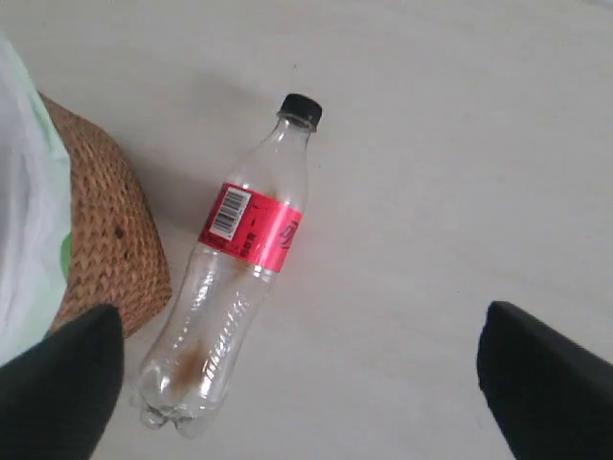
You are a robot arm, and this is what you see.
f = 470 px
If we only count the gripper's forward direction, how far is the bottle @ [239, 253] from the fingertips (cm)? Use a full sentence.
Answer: The forward distance from the fingertips along the gripper's pointing direction to the bottle @ [239, 253] is 17.5 cm.
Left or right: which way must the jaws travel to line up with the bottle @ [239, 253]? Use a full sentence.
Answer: The lateral correction needed for the bottle @ [239, 253] is to the left.
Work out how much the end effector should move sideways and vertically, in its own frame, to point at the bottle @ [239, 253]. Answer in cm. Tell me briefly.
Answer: Shift 4.0 cm to the left and 6.1 cm down.
